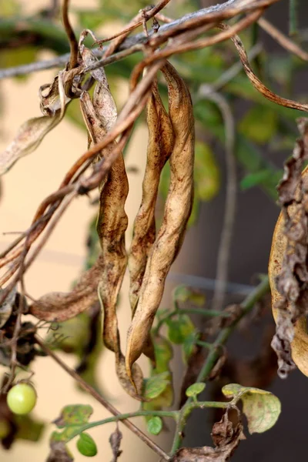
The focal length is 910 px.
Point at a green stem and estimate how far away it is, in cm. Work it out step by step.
Pixel: (214, 359)
Opposite edges: (171, 453), (266, 276)
Apparent size = sqrt((266 - 171)^2 + (453 - 276)^2) = 201 px
Actual size ≈ 9.9 cm
Distance = focal length * actual size / apparent size = 910 * 9.9 / 201 = 44.8 cm
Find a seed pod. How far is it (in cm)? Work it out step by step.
Pixel: (111, 225)
Opposite edges: (102, 74), (126, 391)
Apparent size = sqrt((126 - 102)^2 + (391 - 74)^2) = 318 px
Actual size ≈ 13.2 cm
Distance = focal length * actual size / apparent size = 910 * 13.2 / 318 = 37.8 cm
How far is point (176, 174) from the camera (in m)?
0.373
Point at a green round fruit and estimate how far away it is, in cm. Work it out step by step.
Pixel: (21, 399)
Opposite edges: (16, 413), (27, 383)
Apparent size = sqrt((27 - 16)^2 + (413 - 383)^2) = 32 px
Actual size ≈ 1.4 cm
Distance = focal length * actual size / apparent size = 910 * 1.4 / 32 = 39.8 cm
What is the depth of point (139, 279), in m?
0.387
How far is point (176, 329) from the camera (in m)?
0.492
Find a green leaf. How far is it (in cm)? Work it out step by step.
Pixel: (256, 406)
Opposite edges: (229, 384), (275, 423)
Apparent size = sqrt((275 - 229)^2 + (423 - 384)^2) = 60 px
Actual size ≈ 2.6 cm
Distance = focal length * actual size / apparent size = 910 * 2.6 / 60 = 39.4 cm
